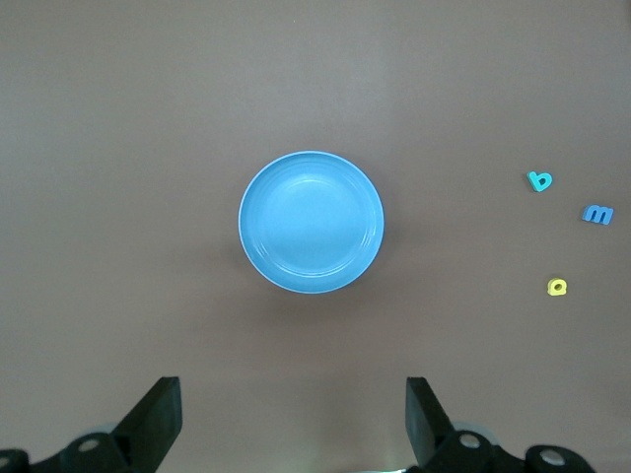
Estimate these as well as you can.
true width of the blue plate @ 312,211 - 0.195 m
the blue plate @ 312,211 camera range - 0.535 m
